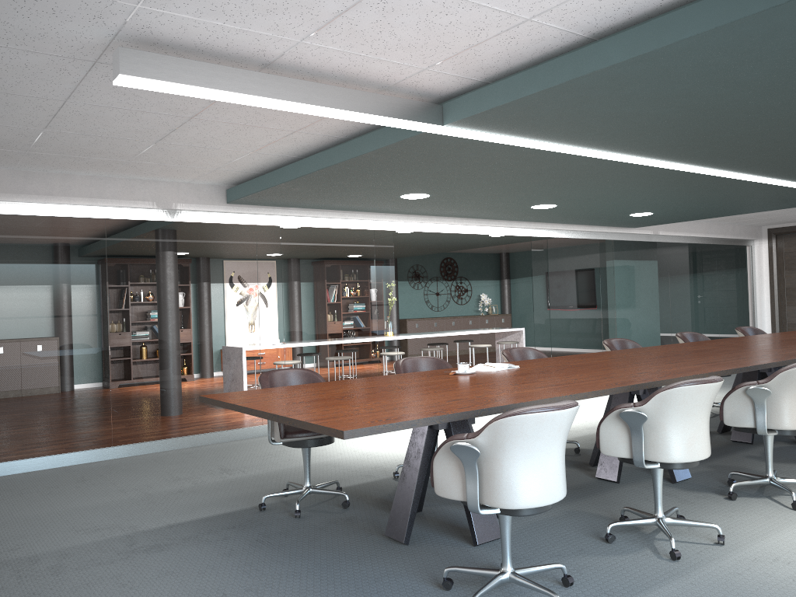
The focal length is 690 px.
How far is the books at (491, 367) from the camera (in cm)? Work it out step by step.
Edges: (470, 368), (519, 366)
Real span ≈ 30.3 cm
Apparent span = √((519 - 470)² + (368 - 366)²) = 49 px
Depth = focal length · real span / apparent span = 690 · 30.3 / 49 = 426.7 cm
